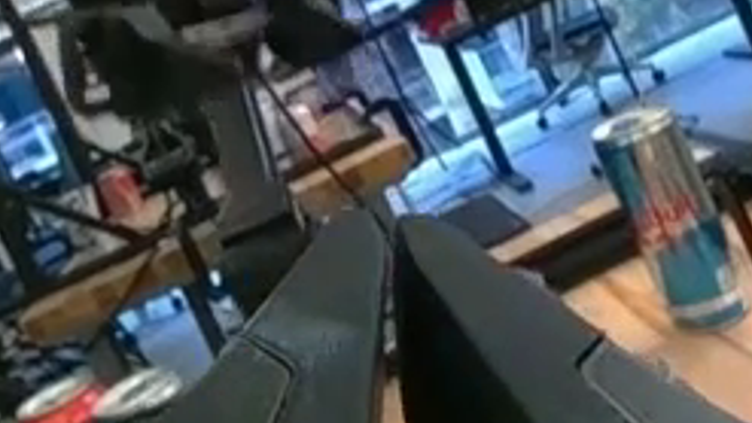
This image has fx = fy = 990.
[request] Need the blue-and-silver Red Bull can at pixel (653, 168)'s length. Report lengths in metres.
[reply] 0.142 m
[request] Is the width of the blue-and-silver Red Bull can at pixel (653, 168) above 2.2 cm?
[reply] yep
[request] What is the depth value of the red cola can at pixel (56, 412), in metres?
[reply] 0.644 m
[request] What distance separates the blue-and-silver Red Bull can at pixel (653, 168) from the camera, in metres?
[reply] 0.595 m
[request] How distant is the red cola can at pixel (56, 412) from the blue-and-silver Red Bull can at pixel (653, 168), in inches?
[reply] 16.1 in
